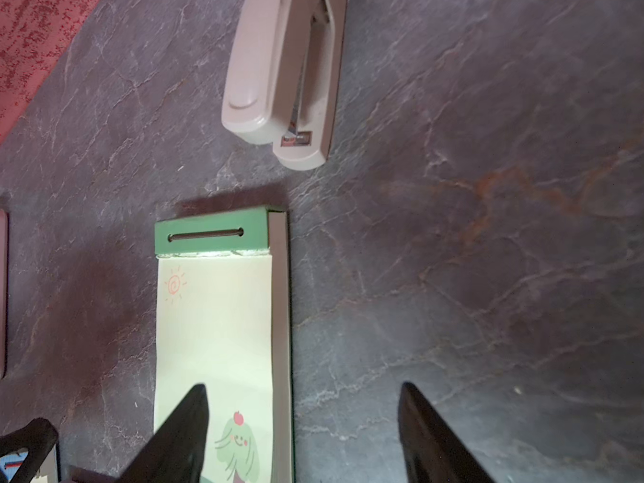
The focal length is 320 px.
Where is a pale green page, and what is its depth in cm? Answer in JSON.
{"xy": [212, 292], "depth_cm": 17.6}
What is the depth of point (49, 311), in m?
0.33
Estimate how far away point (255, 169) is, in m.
0.18
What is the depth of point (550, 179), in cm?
10.8
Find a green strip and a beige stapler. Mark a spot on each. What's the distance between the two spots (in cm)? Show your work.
Green strip: pixel (251, 220), depth ≈ 15.9 cm
Beige stapler: pixel (282, 70), depth ≈ 12.3 cm
Gap in the image plane ≈ 5.6 cm
Depth gap = 15.9 - 12.3 = 3.6 cm
Distance = √(gap in the image plane² + depth gap²) = √(5.6² + 3.6²) = 6.7 cm
